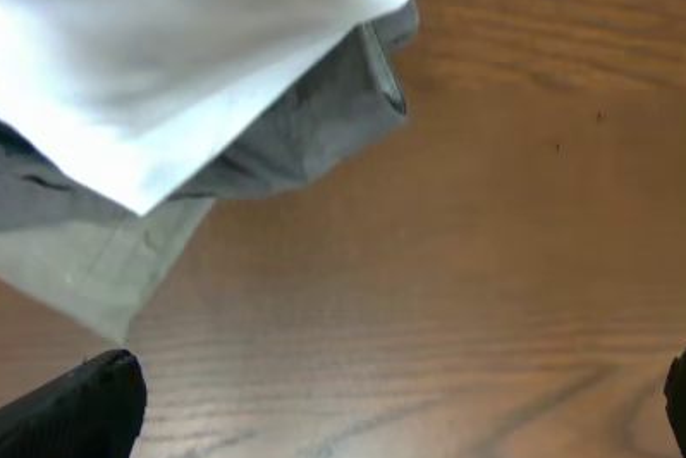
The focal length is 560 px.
Tell me whether the white garment at x=119, y=0 is left or right of the end effector.
In this image, the white garment at x=119, y=0 sits on the gripper's left.
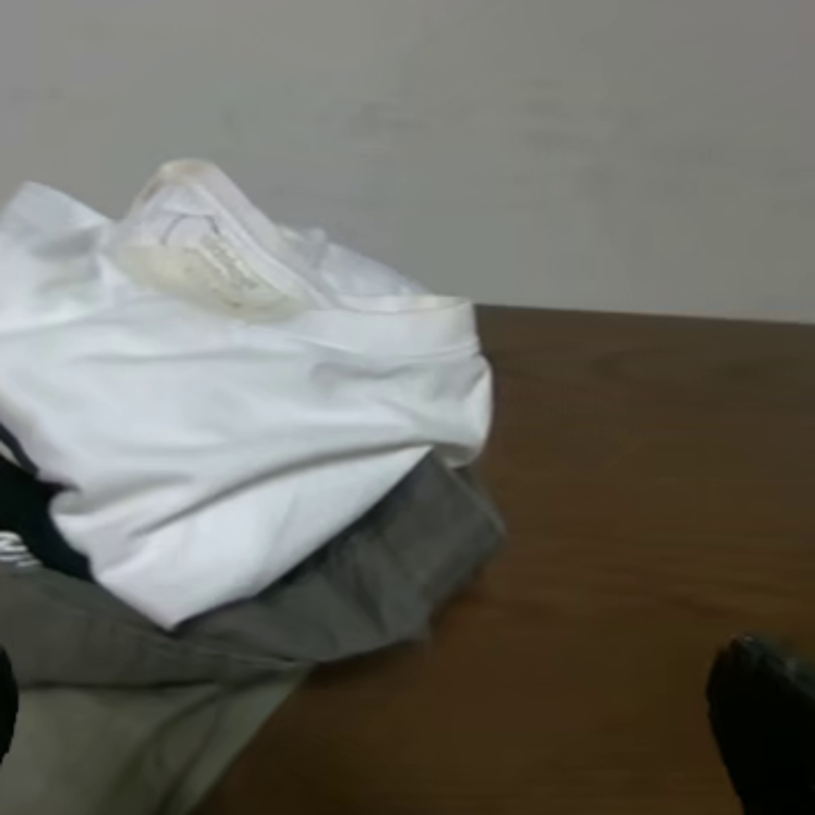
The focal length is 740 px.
Tell me whether the black fabric at x=7, y=494 is left or right of the end effector.
In this image, the black fabric at x=7, y=494 sits on the gripper's left.
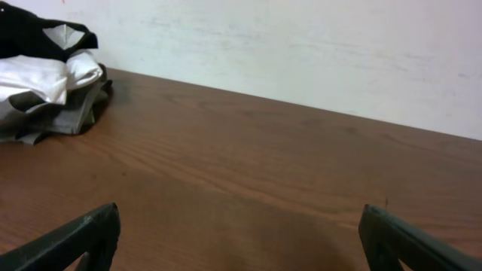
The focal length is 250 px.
Tell me whether the white garment at x=44, y=76 is left or right of the end effector.
In this image, the white garment at x=44, y=76 sits on the gripper's left.
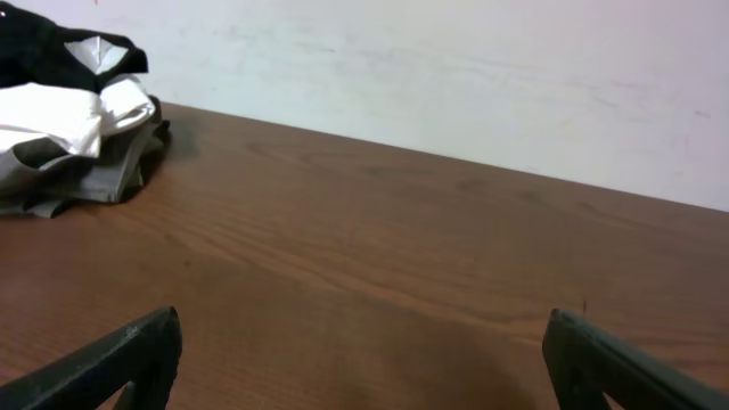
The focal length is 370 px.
Tell me whether the white garment at x=72, y=115 is left or right of the end effector.
In this image, the white garment at x=72, y=115 sits on the gripper's left.
